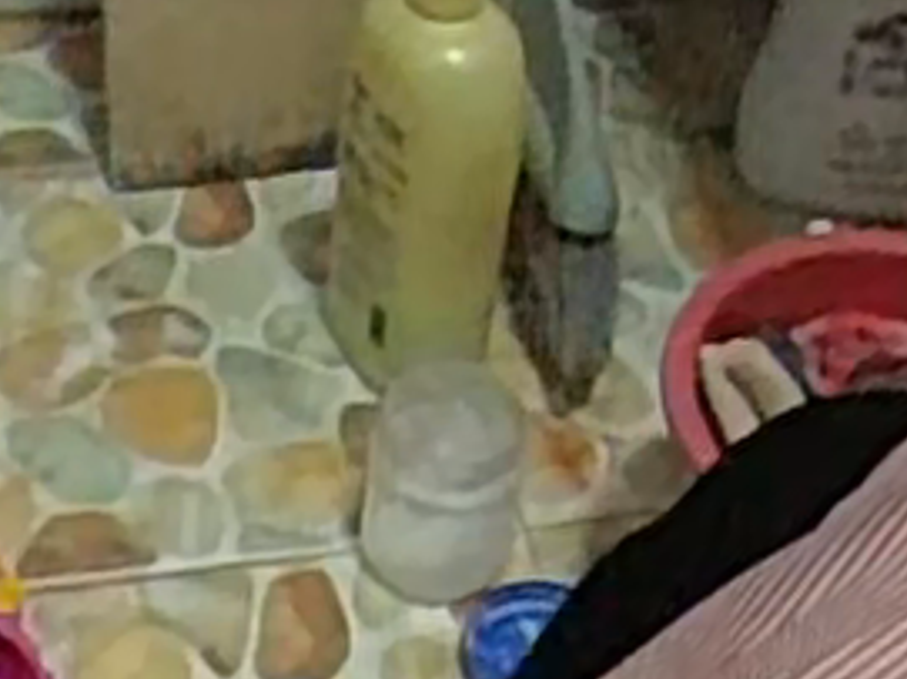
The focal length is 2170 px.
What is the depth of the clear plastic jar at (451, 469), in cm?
104.5
